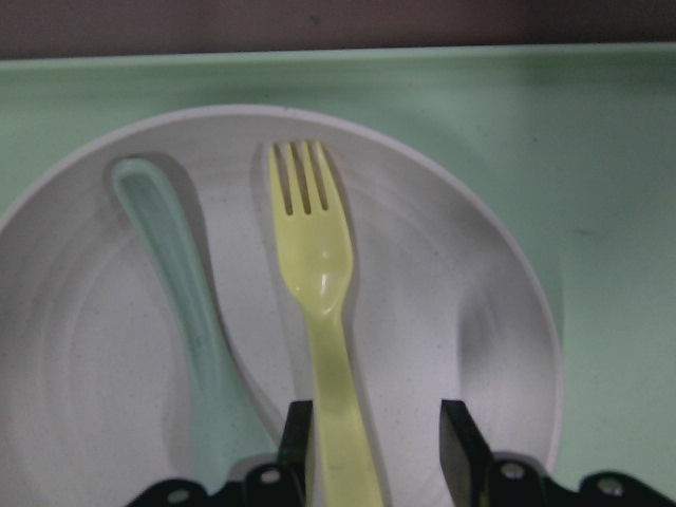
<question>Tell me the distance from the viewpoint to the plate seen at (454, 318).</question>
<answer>Roughly 6.9 inches from the viewpoint.</answer>
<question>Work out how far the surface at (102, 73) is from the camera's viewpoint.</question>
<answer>About 6.3 inches.</answer>
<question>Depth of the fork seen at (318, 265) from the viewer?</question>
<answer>I'd say 6.5 inches.</answer>
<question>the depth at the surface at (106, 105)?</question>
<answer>I'd estimate 6.4 inches.</answer>
